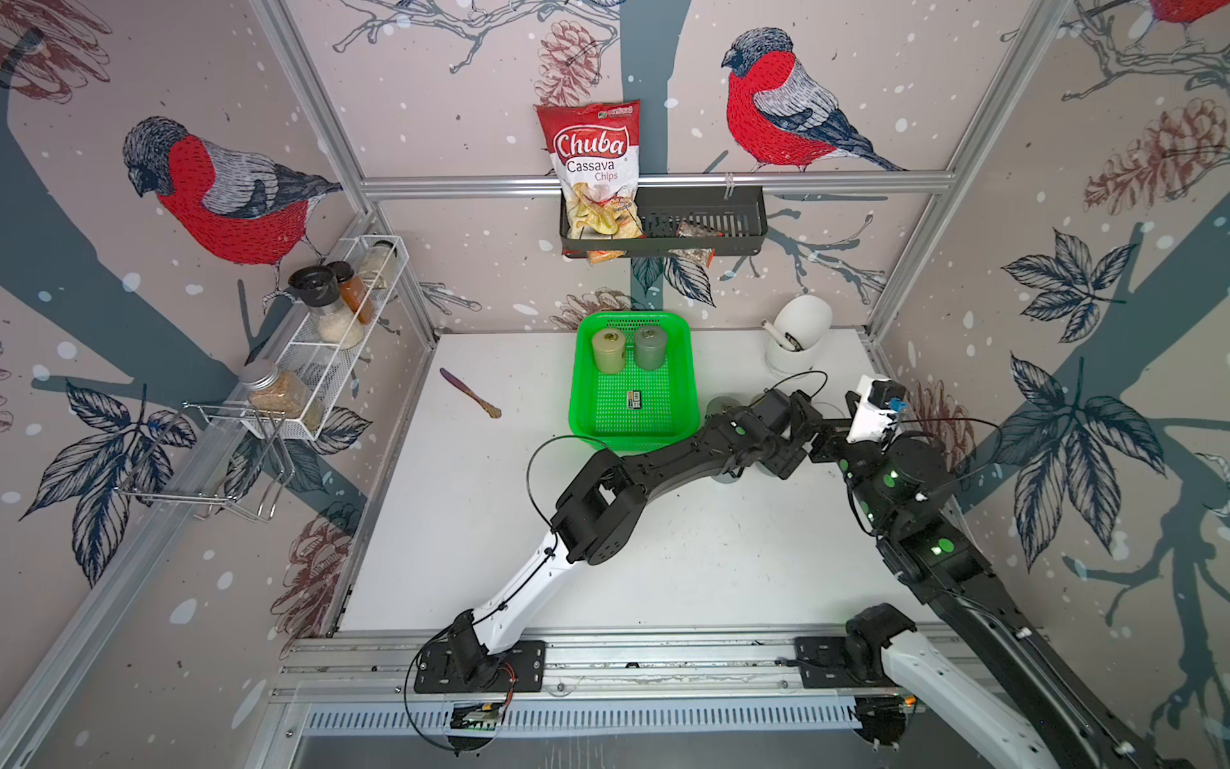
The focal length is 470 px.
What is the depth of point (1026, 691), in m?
0.443
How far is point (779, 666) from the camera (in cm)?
75.5
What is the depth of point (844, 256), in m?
1.130
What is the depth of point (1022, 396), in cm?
80.6
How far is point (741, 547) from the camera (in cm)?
87.1
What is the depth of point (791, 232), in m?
1.088
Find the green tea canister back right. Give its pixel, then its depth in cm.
(649, 339), 108.6 cm
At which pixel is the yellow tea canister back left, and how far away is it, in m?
(609, 343), 1.085 m
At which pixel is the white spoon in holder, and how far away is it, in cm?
(785, 343), 106.4 cm
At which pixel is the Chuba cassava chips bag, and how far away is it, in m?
(598, 181), 0.851 m
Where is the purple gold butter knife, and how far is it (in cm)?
(494, 412), 106.6 cm
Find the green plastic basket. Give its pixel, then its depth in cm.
(634, 386), 110.7 cm
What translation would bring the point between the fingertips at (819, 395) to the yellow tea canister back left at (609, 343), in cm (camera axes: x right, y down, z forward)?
-33.4, -9.9, 37.8
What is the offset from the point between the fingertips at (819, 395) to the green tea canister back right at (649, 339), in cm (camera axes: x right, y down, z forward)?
-24.2, -10.8, 37.9
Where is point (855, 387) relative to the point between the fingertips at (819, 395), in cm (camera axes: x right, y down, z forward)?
0.7, -1.5, -9.9
